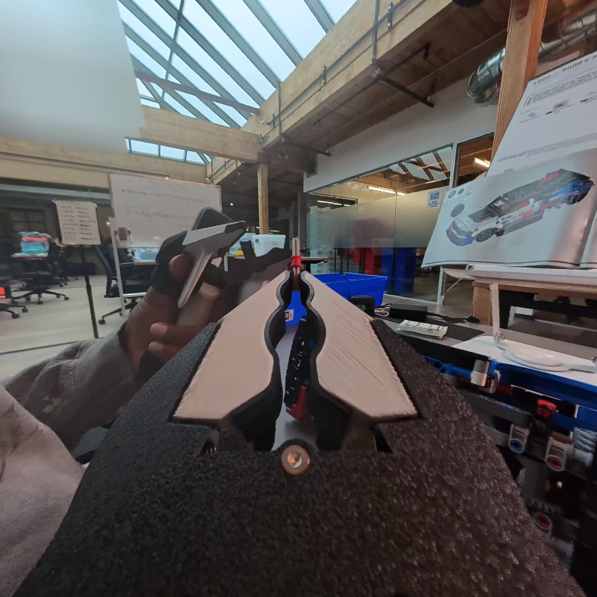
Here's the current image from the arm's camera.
(1) Can you tell me which is farther away, the point at (595,289) or the point at (190,338)?
Solution: The point at (595,289).
(2) The point at (552,492) is less than 8 cm from camera, true?
Solution: No.
(3) How far do you reckon the point at (422,120) is from the point at (552,492) in centimeters?
Solution: 511.7 cm.
(4) Give me the range from the camera to the point at (422,120). Use centimeters.
Solution: 394.1 cm.
(5) hey which is further back, the point at (105,250) or the point at (21,560)
Solution: The point at (105,250).
(6) distance from camera to the point at (428,233) in centimeters?
Solution: 414.1 cm.
(7) distance from the point at (595,289) to the point at (428,233) in centimeters?
Solution: 431.6 cm.
